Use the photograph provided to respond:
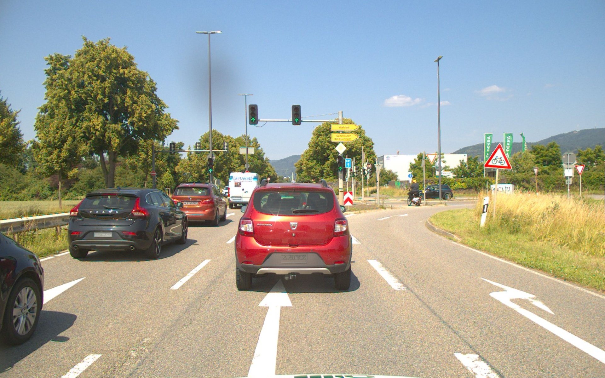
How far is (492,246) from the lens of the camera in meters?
12.5

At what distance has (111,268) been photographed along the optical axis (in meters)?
9.49

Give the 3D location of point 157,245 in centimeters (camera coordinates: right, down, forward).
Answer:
(-314, 118, 1061)

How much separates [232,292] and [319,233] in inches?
59.7

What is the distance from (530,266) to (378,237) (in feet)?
19.4

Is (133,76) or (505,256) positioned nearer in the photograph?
(505,256)

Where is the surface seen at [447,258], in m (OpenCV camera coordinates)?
(2.98, 1.47, 10.83)

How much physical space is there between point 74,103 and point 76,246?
153 ft

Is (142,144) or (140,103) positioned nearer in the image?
(140,103)

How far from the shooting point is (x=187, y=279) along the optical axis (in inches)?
327

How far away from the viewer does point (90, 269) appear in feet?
31.0

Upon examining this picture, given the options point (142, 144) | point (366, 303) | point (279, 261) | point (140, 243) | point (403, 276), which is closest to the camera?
point (366, 303)

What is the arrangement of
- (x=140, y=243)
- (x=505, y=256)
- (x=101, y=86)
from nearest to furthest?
(x=140, y=243) → (x=505, y=256) → (x=101, y=86)

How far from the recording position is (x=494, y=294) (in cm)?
719

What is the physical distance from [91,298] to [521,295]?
5.96m

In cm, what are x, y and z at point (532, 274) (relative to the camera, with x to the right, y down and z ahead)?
(390, 147, 885)

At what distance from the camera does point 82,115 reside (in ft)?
171

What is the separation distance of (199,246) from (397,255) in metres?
4.96

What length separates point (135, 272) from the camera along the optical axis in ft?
29.4

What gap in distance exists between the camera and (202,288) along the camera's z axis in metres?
7.55

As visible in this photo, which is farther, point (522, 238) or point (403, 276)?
point (522, 238)

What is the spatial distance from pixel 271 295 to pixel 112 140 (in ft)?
163

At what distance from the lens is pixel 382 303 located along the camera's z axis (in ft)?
21.9
